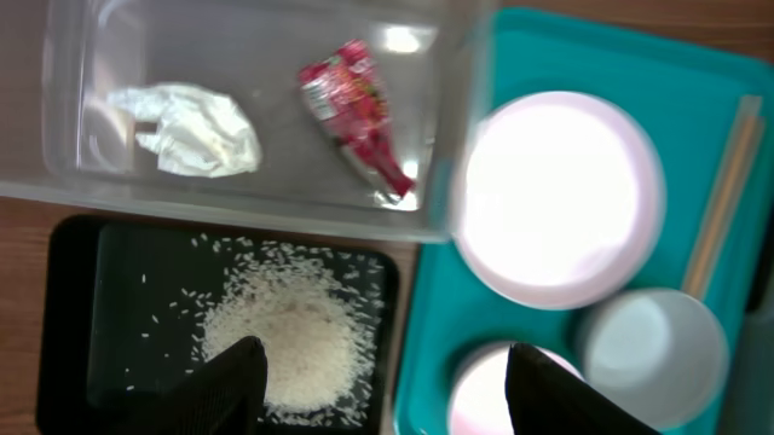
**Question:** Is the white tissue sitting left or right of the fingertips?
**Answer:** Left

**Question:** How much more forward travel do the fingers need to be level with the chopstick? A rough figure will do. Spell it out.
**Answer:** Two hundred eighty-three millimetres

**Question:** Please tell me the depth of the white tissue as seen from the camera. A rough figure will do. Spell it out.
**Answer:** Two hundred eighty-eight millimetres

